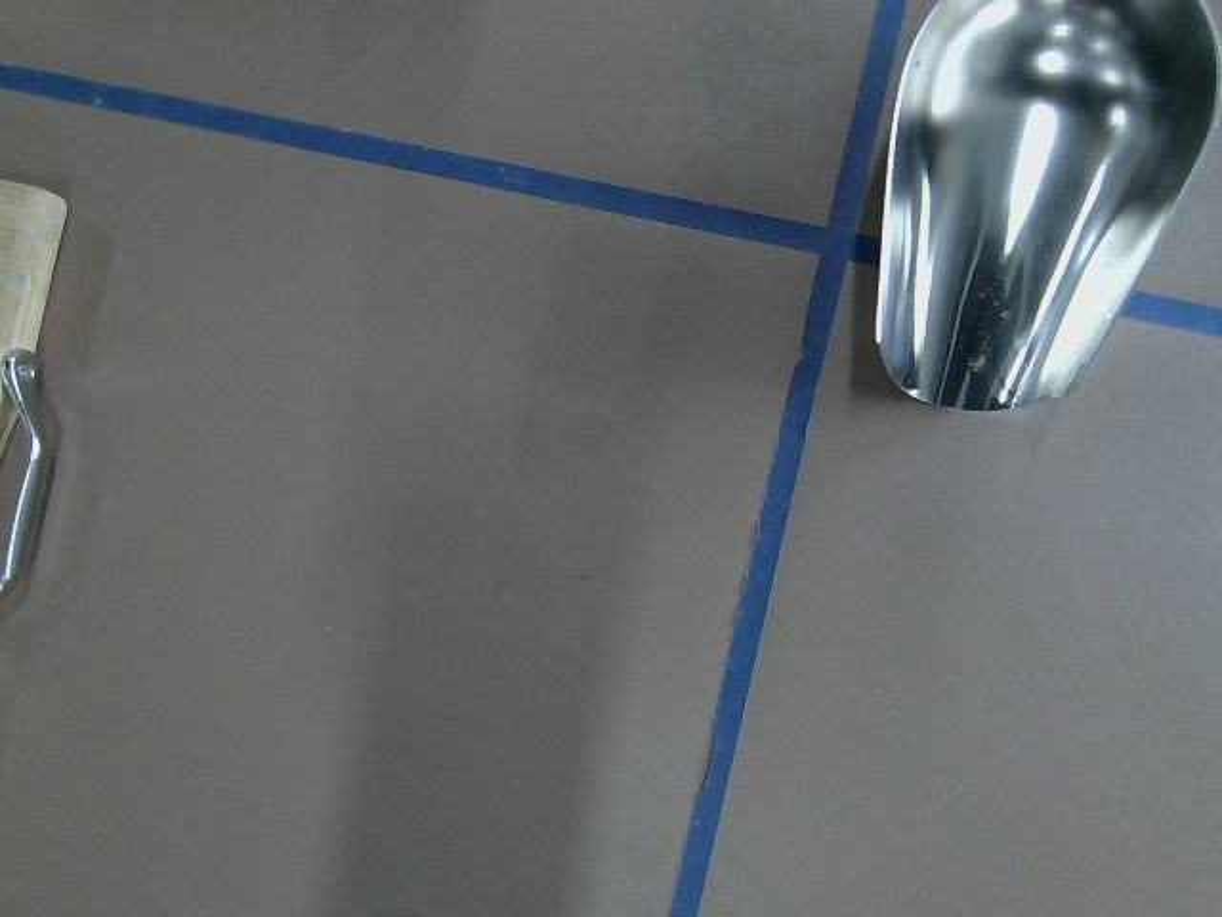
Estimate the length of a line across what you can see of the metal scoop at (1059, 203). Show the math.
True size ~ 9.1 cm
Edge pixels: (885, 190), (1173, 212)
Apparent size = sqrt((1173 - 885)**2 + (212 - 190)**2) = 289 px
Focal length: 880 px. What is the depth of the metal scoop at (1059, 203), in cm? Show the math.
Distance from the camera = focal length * true size / apparent size = 880 * 9.1 / 289 = 27.7 cm
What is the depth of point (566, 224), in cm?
32.6
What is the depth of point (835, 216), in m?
0.32
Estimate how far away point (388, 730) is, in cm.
32.7
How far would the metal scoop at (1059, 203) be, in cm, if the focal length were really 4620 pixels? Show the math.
Distance from the camera = focal length * true size / apparent size = 4620 * 9.1 / 289 = 145.5 cm
